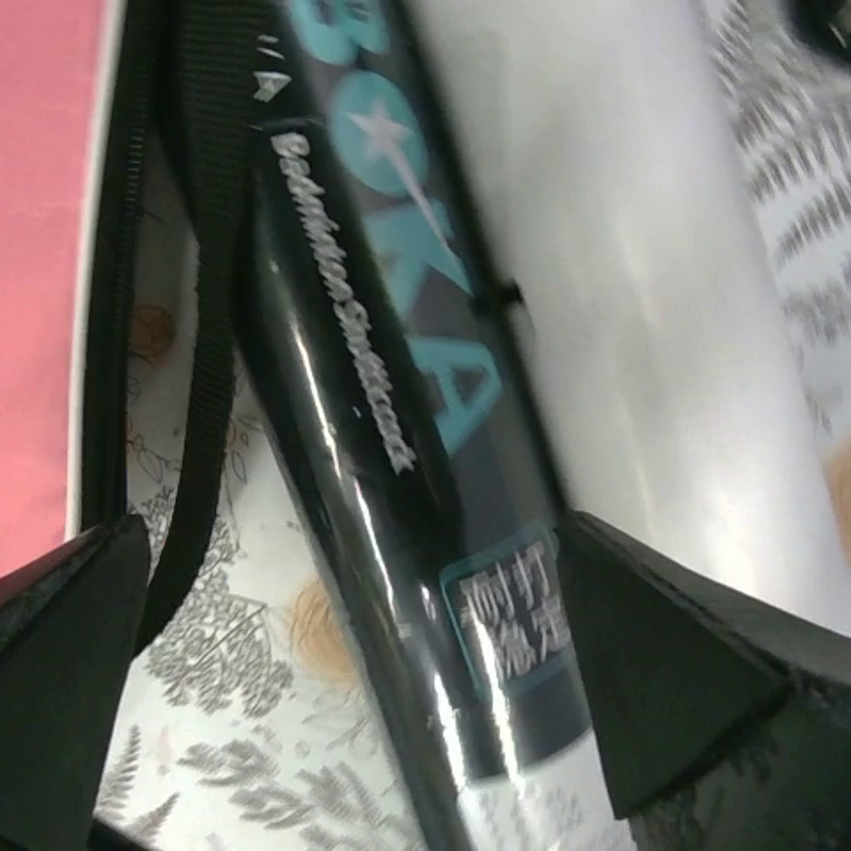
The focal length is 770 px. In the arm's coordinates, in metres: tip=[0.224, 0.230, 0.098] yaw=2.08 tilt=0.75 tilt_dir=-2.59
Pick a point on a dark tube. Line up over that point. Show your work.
Dark tube: pixel (387, 376)
Spot straight below the gripper: (358, 494)
Offset right in the picture: about 0.008 m
Offset up in the picture: about 0.028 m
Picture right, in the arm's axes = (cos(yaw), sin(yaw)) = (cos(2.08), sin(2.08)) = (-0.487, 0.873)
Picture up, in the arm's axes = (-sin(yaw), cos(yaw)) = (-0.873, -0.487)
Move = offset right * picture right + offset up * picture up = 0.008 * (-0.487, 0.873) + 0.028 * (-0.873, -0.487) = (-0.028, -0.007) m
Target = tip + move = (0.224, 0.230) + (-0.028, -0.007) = (0.196, 0.223) m
Distance to move = sqrt((-0.028)^2 + (-0.007)^2) = 0.029 m
Already lined up (within 0.02 m)? 0.029 >= 0.02, so no
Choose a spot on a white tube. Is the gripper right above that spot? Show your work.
White tube: pixel (580, 84)
Spot straight below the gripper: (358, 494)
Offset right in the picture: about 0.051 m
Offset up in the picture: about 0.093 m
Picture right, in the arm's axes = (cos(yaw), sin(yaw)) = (cos(2.08), sin(2.08)) = (-0.487, 0.873)
Picture up, in the arm's axes = (-sin(yaw), cos(yaw)) = (-0.873, -0.487)
Move = offset right * picture right + offset up * picture up = 0.051 * (-0.487, 0.873) + 0.093 * (-0.873, -0.487) = (-0.106, -0.001) m
Target = tip + move = (0.224, 0.230) + (-0.106, -0.001) = (0.118, 0.229) m
Distance to move = sqrt((-0.106)^2 + (-0.001)^2) = 0.106 m
Lined up (within 0.02 m)? 0.106 >= 0.02, so no
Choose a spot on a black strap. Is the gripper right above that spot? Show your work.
Black strap: pixel (213, 181)
Spot straight below the gripper: (358, 494)
Offset right in the picture: about -0.032 m
Offset up in the picture: about 0.072 m
Picture right, in the arm's axes = (cos(yaw), sin(yaw)) = (cos(2.08), sin(2.08)) = (-0.487, 0.873)
Picture up, in the arm's axes = (-sin(yaw), cos(yaw)) = (-0.873, -0.487)
Move = offset right * picture right + offset up * picture up = -0.032 * (-0.487, 0.873) + 0.072 * (-0.873, -0.487) = (-0.047, -0.063) m
Target = tip + move = (0.224, 0.230) + (-0.047, -0.063) = (0.177, 0.167) m
Distance to move = sqrt((-0.047)^2 + (-0.063)^2) = 0.079 m
Lined up (within 0.02 m)? 0.079 >= 0.02, so no
